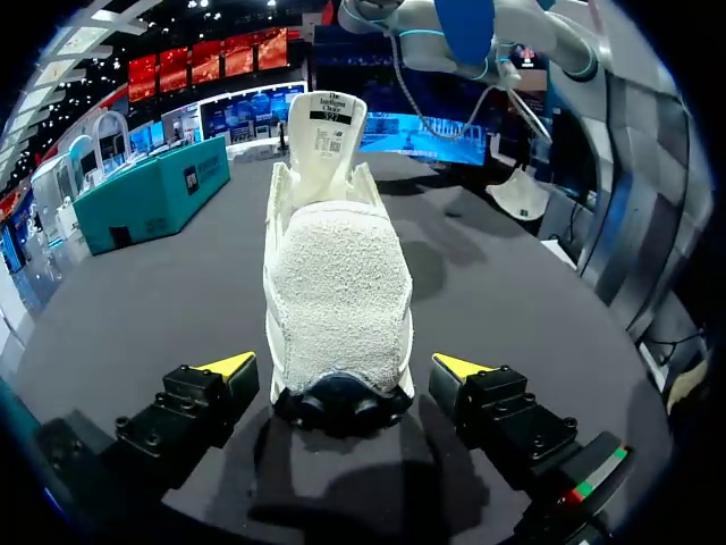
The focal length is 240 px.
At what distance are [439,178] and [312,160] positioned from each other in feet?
1.63

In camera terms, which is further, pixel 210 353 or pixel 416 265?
pixel 416 265

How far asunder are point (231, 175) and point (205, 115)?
221.05 inches

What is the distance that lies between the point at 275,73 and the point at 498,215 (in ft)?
19.66

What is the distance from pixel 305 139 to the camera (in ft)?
0.57

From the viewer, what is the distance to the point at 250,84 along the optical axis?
12.647ft

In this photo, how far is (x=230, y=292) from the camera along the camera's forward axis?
22.4cm

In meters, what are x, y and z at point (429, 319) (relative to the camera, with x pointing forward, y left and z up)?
(0.197, -0.064, -0.041)

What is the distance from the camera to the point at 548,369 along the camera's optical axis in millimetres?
141

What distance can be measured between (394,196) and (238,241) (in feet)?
0.95

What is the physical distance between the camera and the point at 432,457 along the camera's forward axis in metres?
0.11

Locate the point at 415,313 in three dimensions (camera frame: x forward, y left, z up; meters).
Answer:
(0.203, -0.053, -0.037)

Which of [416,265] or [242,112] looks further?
[242,112]

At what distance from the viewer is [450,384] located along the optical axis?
0.266 ft

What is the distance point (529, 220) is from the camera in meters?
1.50

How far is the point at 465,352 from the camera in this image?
0.17 m

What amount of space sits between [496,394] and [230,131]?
621.6 cm

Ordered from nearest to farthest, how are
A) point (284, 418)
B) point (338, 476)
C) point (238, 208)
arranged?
point (338, 476), point (284, 418), point (238, 208)

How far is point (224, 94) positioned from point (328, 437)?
6.32 meters

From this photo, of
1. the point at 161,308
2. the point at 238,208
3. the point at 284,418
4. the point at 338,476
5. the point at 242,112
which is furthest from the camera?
the point at 242,112

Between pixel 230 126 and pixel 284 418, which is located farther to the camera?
pixel 230 126

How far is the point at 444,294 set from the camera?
22.2cm

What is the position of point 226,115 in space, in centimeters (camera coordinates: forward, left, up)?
(411.9, 300.6, 364.5)
